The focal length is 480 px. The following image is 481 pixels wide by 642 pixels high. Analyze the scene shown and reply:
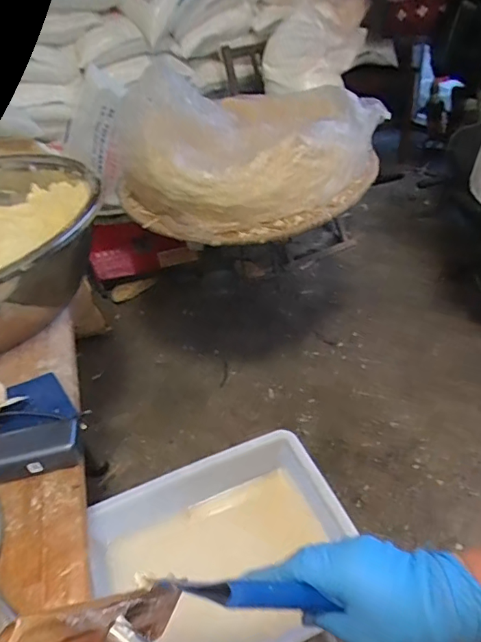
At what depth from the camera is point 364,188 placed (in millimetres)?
1121

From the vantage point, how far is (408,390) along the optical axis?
1.341 m

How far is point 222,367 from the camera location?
1515 mm

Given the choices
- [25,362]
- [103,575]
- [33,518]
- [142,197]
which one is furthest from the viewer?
[142,197]

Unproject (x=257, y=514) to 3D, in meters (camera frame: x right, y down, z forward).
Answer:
(0.028, 0.310, 0.767)

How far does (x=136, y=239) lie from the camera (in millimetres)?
1780

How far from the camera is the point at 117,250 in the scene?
5.983ft

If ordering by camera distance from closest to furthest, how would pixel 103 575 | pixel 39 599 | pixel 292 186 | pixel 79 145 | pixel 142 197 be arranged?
pixel 39 599 → pixel 103 575 → pixel 292 186 → pixel 142 197 → pixel 79 145

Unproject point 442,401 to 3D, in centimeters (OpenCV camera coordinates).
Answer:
(54.5, 21.7, 129.3)

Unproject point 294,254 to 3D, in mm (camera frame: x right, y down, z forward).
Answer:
(223, -274, 1963)

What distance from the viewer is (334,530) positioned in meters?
0.677

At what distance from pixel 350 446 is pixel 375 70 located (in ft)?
6.170

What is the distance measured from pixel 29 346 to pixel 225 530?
44.8 cm

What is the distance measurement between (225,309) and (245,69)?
99.2 cm

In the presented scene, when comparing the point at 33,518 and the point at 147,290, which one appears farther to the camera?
the point at 147,290

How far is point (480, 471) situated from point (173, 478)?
79.0cm

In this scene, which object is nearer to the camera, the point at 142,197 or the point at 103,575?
the point at 103,575

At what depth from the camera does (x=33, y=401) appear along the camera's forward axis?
696 mm

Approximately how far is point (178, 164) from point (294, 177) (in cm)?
24.8

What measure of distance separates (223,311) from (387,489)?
0.904m

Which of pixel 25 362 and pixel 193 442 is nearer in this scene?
pixel 25 362

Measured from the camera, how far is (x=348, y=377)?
4.659 feet

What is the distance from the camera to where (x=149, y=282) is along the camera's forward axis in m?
1.872
